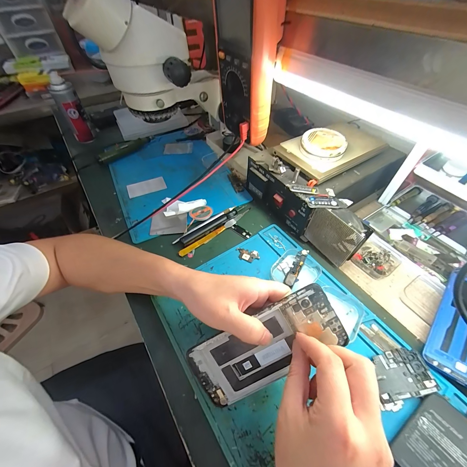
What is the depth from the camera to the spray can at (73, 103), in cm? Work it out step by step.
Edges: (51, 71), (90, 142)
True span parallel to the image plane ~ 20.9 cm
Span in pixels = sqrt((90 - 51)**2 + (142 - 71)**2) = 81 px
Focal length ~ 220 px
Distance from the camera = focal length * true span / span in pixels = 220 * 20.9 / 81 = 56.8 cm
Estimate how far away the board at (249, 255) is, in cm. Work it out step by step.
Edges: (238, 254), (260, 258)
True span parallel to the image plane ~ 3.7 cm
Span in pixels = sqrt((260 - 238)**2 + (258 - 254)**2) = 22 px
Distance from the camera = focal length * true span / span in pixels = 220 * 3.7 / 22 = 37.0 cm
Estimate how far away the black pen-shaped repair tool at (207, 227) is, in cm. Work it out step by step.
Edges: (180, 242), (237, 210)
True span parallel to the image plane ~ 12.1 cm
Span in pixels = sqrt((237 - 180)**2 + (242 - 210)**2) = 65 px
Distance from the camera = focal length * true span / span in pixels = 220 * 12.1 / 65 = 41.0 cm
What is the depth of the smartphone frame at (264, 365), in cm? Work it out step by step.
Edges: (199, 380), (335, 311)
True span parallel to the image plane ~ 16.0 cm
Span in pixels = sqrt((335 - 199)**2 + (380 - 311)**2) = 153 px
Distance from the camera = focal length * true span / span in pixels = 220 * 16.0 / 153 = 23.0 cm
